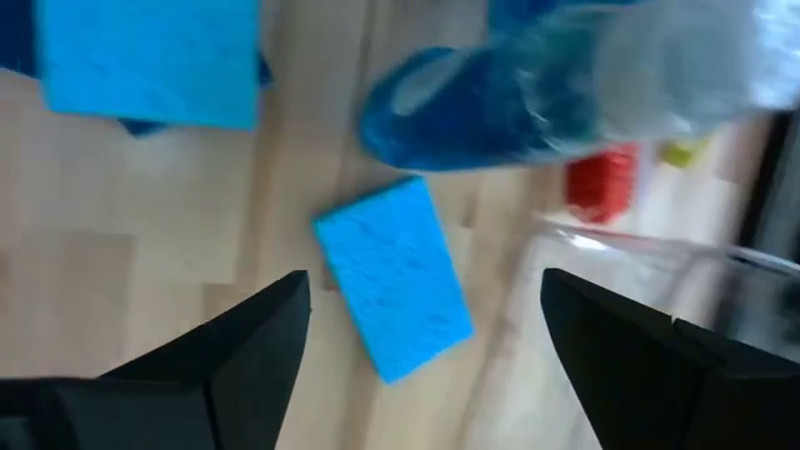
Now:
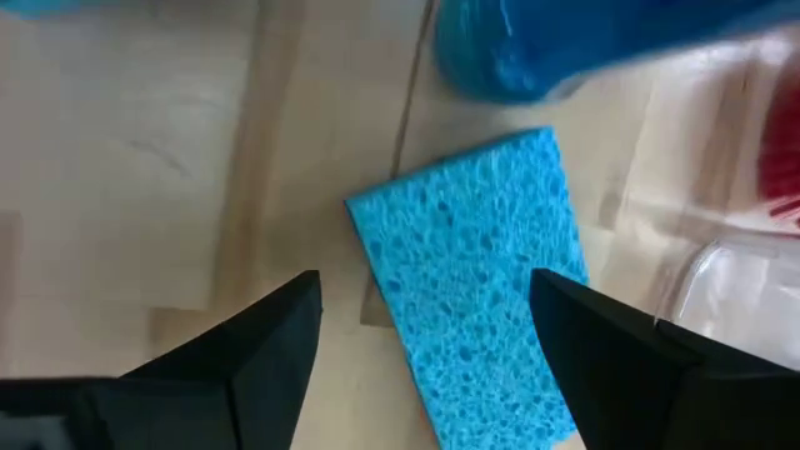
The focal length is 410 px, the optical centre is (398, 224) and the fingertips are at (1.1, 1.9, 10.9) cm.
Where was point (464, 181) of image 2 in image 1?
[373, 209]
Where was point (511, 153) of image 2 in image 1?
[399, 193]
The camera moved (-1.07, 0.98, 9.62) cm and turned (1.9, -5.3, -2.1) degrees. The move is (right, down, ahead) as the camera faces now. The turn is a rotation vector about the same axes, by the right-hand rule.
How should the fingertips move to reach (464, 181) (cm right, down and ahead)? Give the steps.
Match in image 1: (373, 209)
Lens distortion: small
With the camera's turn undone = (373, 209) rotated by (-1.9, 5.3, 2.1) degrees = (411, 222)
Parallax in x = 411 - 464 = -53 px
Pixels from centre = 411 - 398 = 13 px
Depth = (focal length * move right - pixels from centre * move ahead) / parallax = (410 * (-1.07) - 13 * 9.62) / (-53) = (-438.7 - 125.06) / (-53) = -563.76 / (-53) = 10.6 cm
Right of the camera = (x - centre x) * depth / focal length = (464 - 398) * 10.6 / 410 = 1.7 cm
Down from the camera = (y - centre y) * depth / focal length = (181 - 224) * 10.6 / 410 = -1.1 cm
Offset = (right, down, depth) - fingertips = (1.7, -1.1, 10.6) - (1.1, 1.9, 10.9) = (0.6, -3.0, -0.3) cm
Is that point where the fingertips would close? no
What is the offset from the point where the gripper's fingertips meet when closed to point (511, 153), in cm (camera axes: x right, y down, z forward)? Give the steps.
Match in image 1: (399, 193)
Lens distortion: small
With the camera's turn undone = (399, 193) rotated by (-1.9, 5.3, 2.1) degrees = (438, 207)
Parallax in x = 438 - 511 = -73 px
Pixels from centre = 438 - 398 = 40 px
Depth = (focal length * move right - pixels from centre * move ahead) / parallax = (410 * (-1.07) - 40 * 9.62) / (-73) = (-438.7 - 384.8) / (-73) = -823.5 / (-73) = 11.3 cm
Right of the camera = (x - centre x) * depth / focal length = (511 - 398) * 11.3 / 410 = 3.1 cm
Down from the camera = (y - centre y) * depth / focal length = (153 - 224) * 11.3 / 410 = -2.0 cm
Offset = (right, down, depth) - fingertips = (3.1, -2.0, 11.3) - (1.1, 1.9, 10.9) = (2.0, -3.9, 0.4) cm
Is that point where the fingertips would close? no
